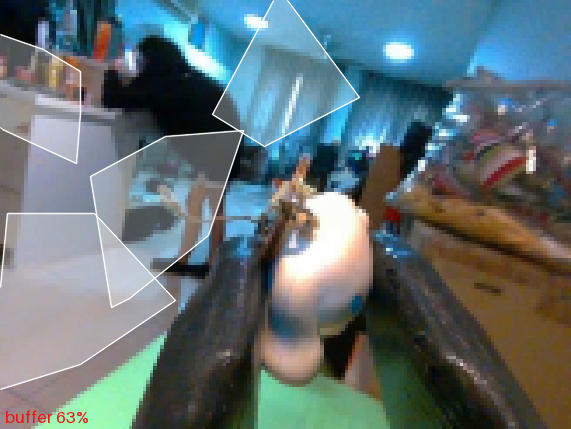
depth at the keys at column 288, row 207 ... 8.3 cm.
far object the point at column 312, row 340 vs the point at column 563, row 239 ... The point at column 563, row 239.
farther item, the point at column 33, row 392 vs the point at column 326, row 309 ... The point at column 33, row 392.
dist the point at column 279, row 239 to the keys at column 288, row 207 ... 0.7 cm.
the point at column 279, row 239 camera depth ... 8.3 cm.
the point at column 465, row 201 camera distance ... 58.0 cm.
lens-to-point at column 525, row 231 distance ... 49.7 cm.
